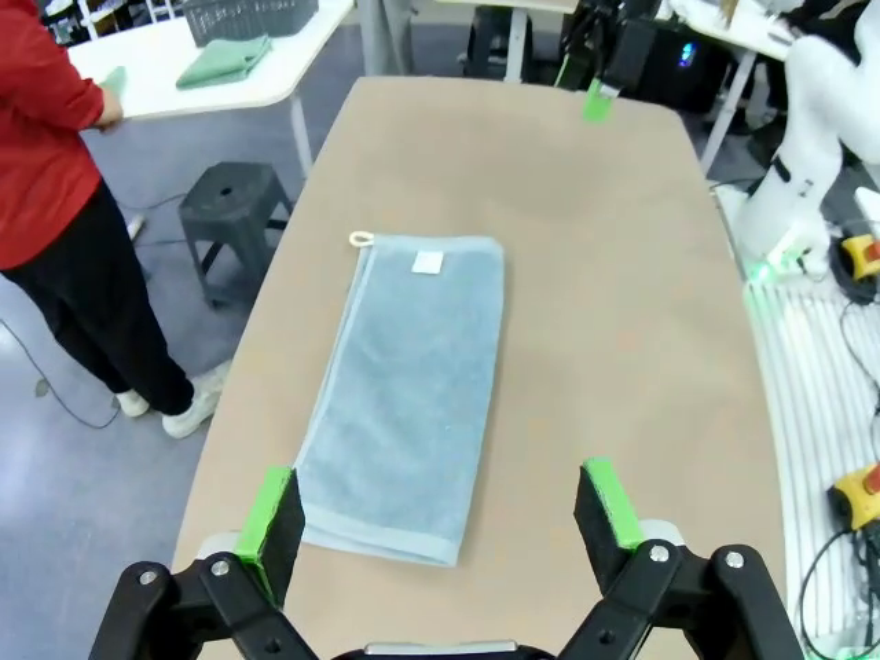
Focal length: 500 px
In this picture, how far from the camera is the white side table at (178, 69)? The white side table sits 0.932 m from the camera.
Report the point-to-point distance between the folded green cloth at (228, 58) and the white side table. Straight-line distance, the folded green cloth to the white side table: 0.204 m.
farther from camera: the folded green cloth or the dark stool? Looking at the folded green cloth and the dark stool, the one further back is the dark stool.
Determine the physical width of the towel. The physical width of the towel comes out to 0.167 m.
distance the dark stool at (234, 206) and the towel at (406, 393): The direct distance between the dark stool and the towel works out to 1.065 m.
